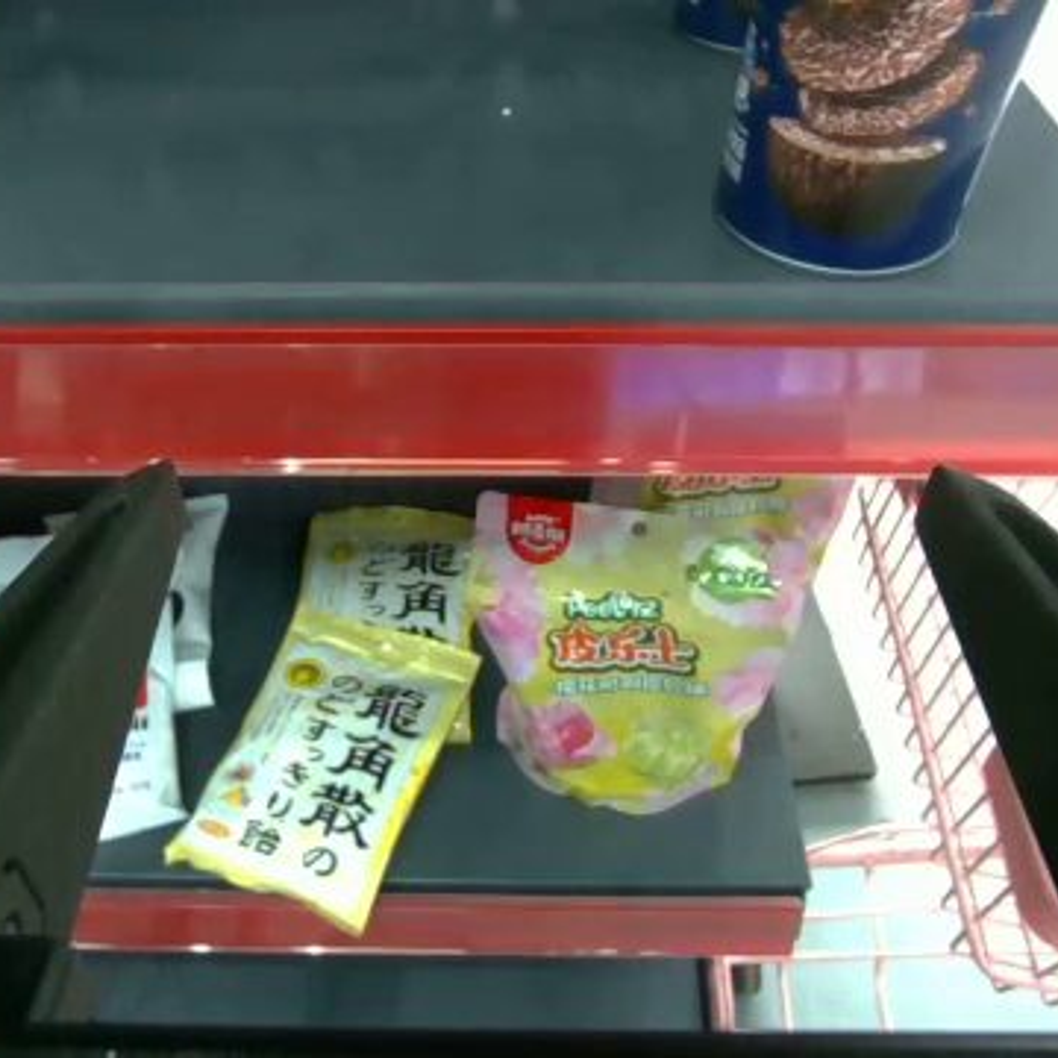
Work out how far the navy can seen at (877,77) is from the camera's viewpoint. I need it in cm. 21.0
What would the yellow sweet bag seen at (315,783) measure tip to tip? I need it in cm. 18.0
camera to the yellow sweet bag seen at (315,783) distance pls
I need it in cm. 58.9
